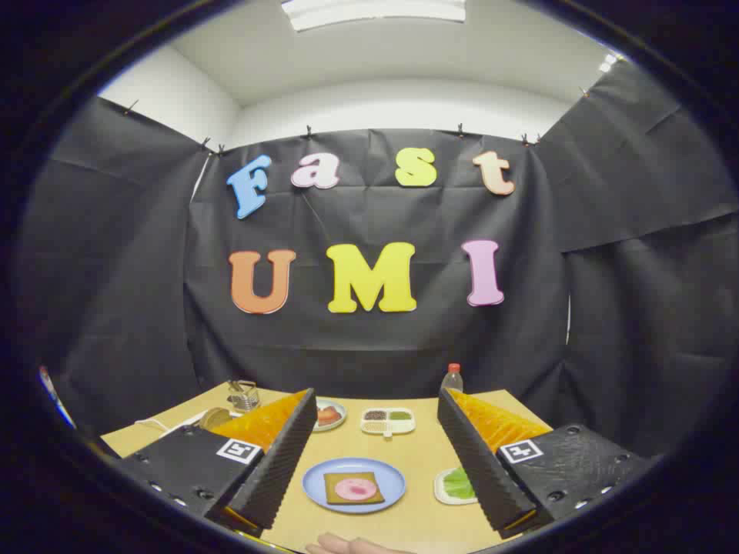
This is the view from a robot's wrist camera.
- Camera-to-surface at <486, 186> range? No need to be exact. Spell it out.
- Ninety-eight centimetres
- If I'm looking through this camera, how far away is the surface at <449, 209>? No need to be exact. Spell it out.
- Ninety-nine centimetres
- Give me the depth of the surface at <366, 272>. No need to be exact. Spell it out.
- Ninety-nine centimetres
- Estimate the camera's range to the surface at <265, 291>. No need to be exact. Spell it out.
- Ninety-nine centimetres
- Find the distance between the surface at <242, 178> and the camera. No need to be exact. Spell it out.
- One hundred five centimetres
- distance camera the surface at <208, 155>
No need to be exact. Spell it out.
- One hundred two centimetres
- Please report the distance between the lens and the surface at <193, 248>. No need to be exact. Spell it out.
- Ninety-six centimetres
